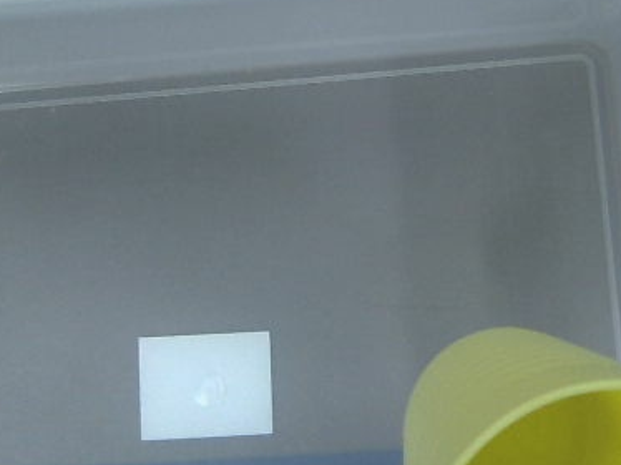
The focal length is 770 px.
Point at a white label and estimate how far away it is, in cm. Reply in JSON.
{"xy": [206, 382], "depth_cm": 26.4}
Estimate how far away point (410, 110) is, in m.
0.271
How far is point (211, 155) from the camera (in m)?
0.268
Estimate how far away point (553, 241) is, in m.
0.270
